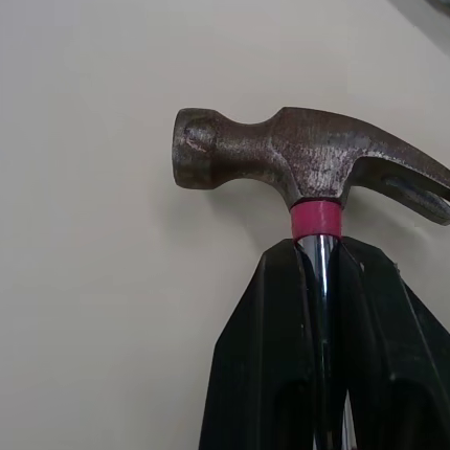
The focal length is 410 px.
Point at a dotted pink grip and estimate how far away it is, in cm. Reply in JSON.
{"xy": [314, 218], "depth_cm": 9.5}
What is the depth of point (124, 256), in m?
0.12
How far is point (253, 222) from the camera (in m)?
0.12
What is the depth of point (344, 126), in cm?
10.1
